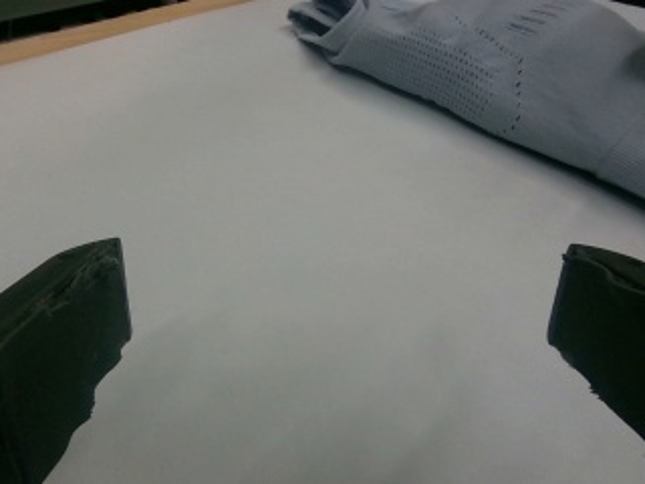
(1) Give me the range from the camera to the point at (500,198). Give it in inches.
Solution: 9 in
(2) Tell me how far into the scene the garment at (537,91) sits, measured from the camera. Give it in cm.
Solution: 24 cm
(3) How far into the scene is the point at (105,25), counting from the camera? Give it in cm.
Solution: 42 cm
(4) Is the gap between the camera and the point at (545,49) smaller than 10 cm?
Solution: no
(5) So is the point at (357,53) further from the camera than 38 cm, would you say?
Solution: no
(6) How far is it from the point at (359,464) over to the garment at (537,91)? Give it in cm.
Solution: 21 cm
